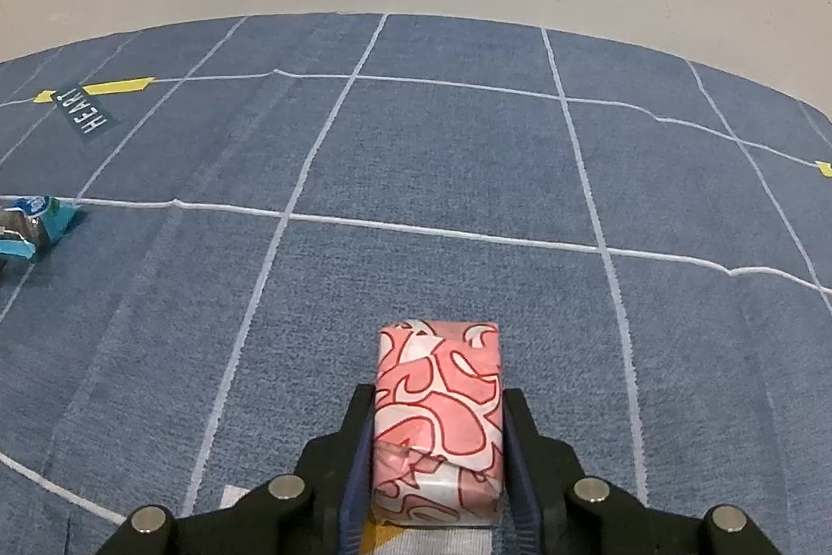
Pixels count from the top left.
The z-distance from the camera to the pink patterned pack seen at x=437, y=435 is 9.9 centimeters.
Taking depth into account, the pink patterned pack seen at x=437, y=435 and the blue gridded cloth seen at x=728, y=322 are 12.4 centimeters apart.
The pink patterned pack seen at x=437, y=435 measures 2.9 centimeters across.
